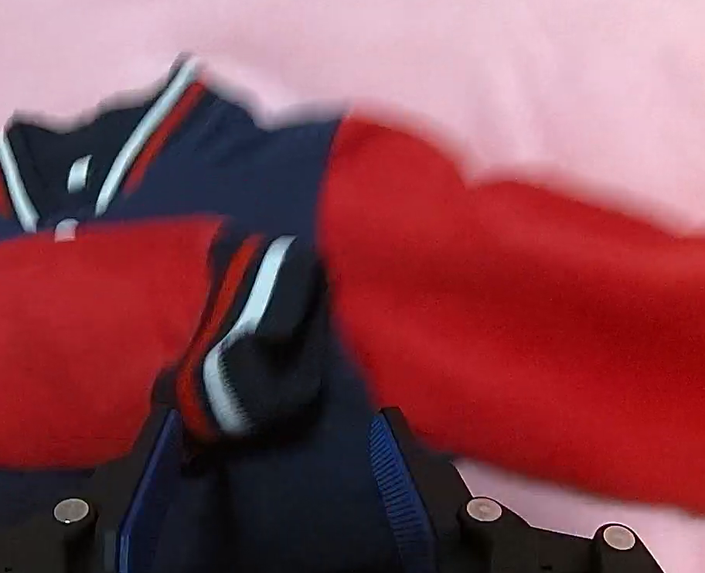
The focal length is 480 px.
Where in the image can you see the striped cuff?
(256, 361)

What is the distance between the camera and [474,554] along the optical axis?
0.247 feet

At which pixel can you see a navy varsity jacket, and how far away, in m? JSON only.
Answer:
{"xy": [271, 539], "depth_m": 0.148}

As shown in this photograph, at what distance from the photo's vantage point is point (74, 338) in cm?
17.0

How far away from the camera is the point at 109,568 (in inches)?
2.50

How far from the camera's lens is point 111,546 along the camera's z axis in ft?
0.221

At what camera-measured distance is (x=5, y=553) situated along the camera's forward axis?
0.194 ft

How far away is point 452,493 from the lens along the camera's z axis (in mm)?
90

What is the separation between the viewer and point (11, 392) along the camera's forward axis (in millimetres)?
167

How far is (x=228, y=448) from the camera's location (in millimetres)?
160
